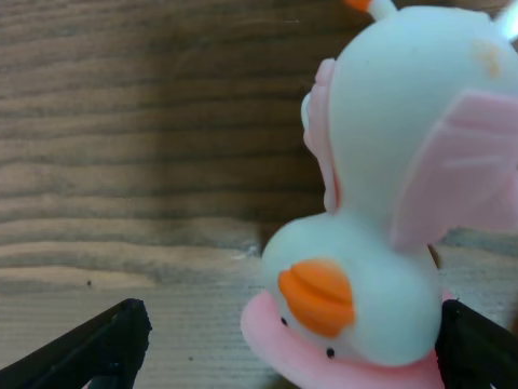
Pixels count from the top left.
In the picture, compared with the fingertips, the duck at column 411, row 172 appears higher.
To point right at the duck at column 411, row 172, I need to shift 28 mm to the right and 44 mm up.
